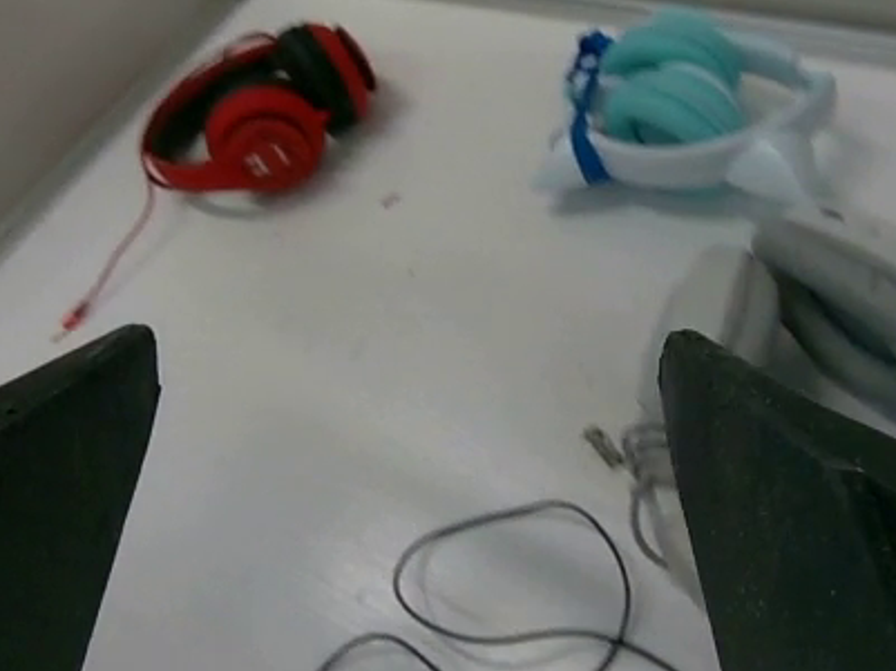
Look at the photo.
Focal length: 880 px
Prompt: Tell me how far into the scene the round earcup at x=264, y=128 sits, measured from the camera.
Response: 62.6 cm

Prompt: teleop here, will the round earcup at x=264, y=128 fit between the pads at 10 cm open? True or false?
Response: true

